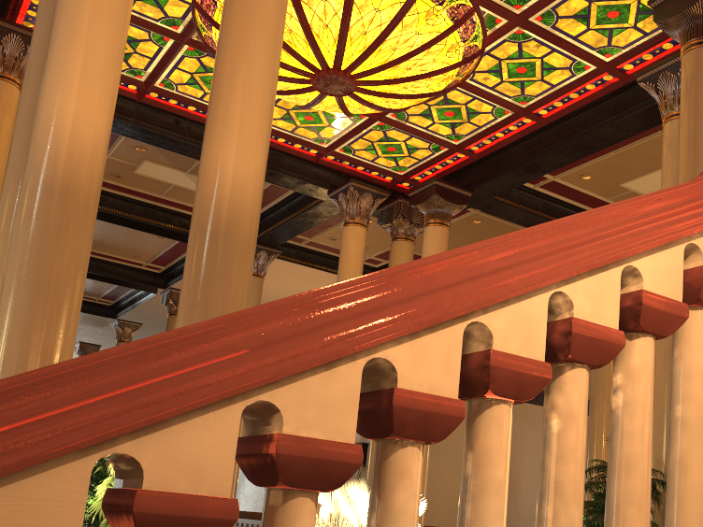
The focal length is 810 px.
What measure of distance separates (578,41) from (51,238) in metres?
6.32

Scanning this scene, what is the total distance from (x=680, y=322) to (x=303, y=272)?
16.1 meters

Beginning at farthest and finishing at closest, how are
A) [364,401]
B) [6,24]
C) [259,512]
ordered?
1. [259,512]
2. [6,24]
3. [364,401]

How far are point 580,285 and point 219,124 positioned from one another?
140 inches

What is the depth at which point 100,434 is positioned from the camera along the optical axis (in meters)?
0.69

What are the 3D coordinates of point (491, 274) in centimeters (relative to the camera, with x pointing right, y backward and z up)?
(17, -99, -1)

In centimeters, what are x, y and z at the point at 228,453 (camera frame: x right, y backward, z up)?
(-11, -75, -18)

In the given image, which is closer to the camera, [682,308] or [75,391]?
[75,391]

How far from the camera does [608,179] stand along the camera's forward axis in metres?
11.4

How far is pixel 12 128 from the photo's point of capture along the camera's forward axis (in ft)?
28.4

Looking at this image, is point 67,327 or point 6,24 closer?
point 67,327

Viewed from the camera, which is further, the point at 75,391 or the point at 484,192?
the point at 484,192

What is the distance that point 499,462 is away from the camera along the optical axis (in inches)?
37.1

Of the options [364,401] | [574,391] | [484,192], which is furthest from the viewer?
[484,192]

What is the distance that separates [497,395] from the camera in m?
0.95

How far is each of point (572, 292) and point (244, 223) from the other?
3.33 m

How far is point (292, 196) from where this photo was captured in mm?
12966

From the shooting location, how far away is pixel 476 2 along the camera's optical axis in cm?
793

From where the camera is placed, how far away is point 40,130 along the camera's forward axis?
12.8ft

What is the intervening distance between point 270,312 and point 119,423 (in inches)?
8.3

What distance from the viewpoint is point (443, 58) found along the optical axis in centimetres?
840

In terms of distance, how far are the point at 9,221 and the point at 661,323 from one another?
409 centimetres

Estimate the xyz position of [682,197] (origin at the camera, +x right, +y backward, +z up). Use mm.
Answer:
(507, -1257, 99)
